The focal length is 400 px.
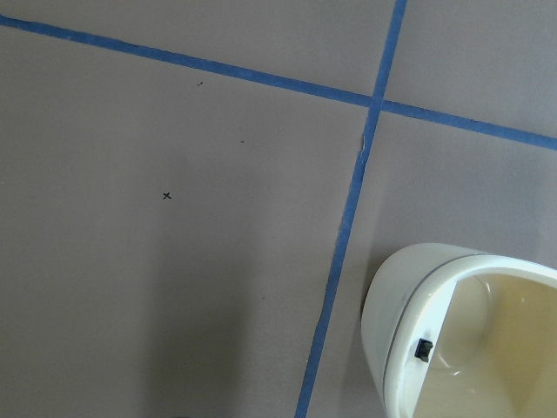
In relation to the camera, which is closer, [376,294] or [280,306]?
[376,294]

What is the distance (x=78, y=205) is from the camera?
0.373 meters

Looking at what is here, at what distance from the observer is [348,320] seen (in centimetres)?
36.8

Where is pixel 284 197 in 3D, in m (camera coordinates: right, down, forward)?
(0.004, -0.009, 0.367)

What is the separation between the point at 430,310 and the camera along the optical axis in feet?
0.770

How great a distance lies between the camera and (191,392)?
37.4cm

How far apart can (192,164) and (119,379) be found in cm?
21.2

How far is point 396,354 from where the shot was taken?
0.777 ft

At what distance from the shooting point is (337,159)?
1.197 feet

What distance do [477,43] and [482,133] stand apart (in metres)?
0.080

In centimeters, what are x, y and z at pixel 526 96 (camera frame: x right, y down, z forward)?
(22.0, -9.9, 35.8)

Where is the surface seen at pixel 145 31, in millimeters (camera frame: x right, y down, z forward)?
(-123, -161, 368)

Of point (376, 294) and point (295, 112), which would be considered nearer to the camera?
point (376, 294)

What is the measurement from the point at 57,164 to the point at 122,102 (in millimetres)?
83

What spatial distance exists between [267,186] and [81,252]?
0.604 feet

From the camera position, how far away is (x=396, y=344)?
0.238 metres

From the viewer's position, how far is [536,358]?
1.009 ft

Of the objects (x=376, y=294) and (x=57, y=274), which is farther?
(x=57, y=274)

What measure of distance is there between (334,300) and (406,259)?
0.284 ft

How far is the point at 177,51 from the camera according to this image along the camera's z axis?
367 mm

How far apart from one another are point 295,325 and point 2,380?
28.4cm
